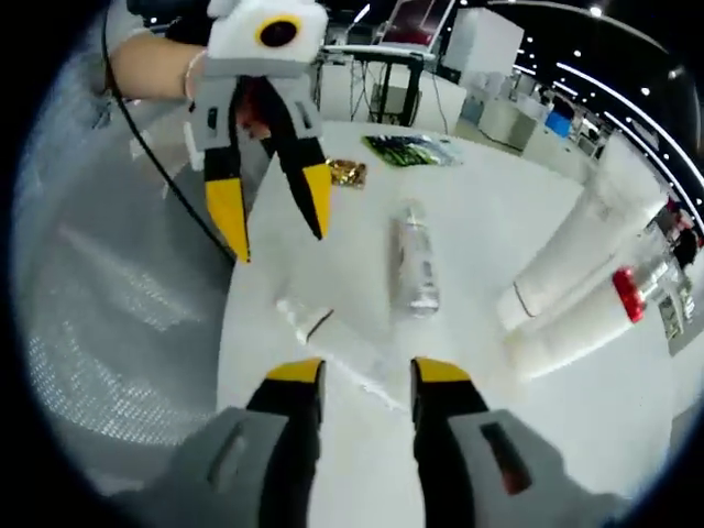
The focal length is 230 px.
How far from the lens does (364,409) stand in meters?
0.196

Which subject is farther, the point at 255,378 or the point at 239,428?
the point at 255,378

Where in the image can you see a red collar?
[628,294]

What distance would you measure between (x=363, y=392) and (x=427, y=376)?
153 millimetres

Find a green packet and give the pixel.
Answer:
[407, 151]

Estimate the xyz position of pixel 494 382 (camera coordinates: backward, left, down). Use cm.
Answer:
(-20.8, -15.3, 14.3)

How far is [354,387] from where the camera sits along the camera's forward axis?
22.0 centimetres

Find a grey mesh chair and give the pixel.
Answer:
(99, 319)

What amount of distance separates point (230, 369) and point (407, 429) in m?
0.213

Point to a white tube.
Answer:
(578, 248)

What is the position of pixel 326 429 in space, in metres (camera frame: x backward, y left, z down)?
(-0.175, 0.035, 0.164)

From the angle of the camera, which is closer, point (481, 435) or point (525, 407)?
point (481, 435)

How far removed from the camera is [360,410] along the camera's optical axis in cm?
19.6

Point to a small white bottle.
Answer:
(330,336)

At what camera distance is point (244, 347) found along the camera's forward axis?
23.6 centimetres

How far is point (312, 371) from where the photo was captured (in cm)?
9.2

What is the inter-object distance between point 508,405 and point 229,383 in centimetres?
31.9

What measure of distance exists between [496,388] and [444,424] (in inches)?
8.17

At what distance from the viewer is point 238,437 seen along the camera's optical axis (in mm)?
44

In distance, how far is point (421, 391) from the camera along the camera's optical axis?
84 mm

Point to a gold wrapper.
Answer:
[347, 171]

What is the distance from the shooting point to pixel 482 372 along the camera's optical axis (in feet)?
0.716
